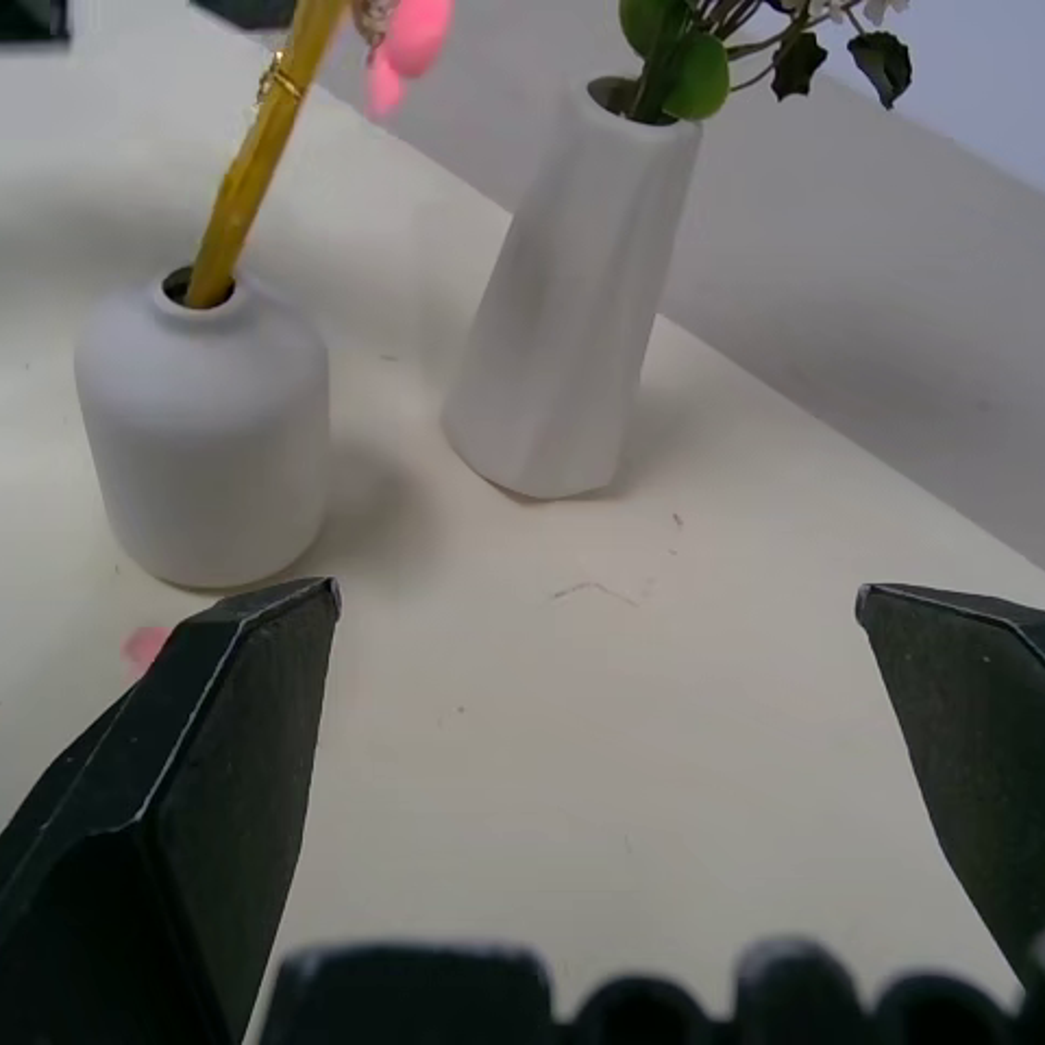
> the vases @ column 201, row 447 how wide
[1] 3.1 cm [2] 2.1 cm [3] 4.6 cm [4] 6.7 cm
4
> Quick one: depth of the vases @ column 201, row 447?
[1] 82.3 cm [2] 43.8 cm [3] 23.3 cm
3
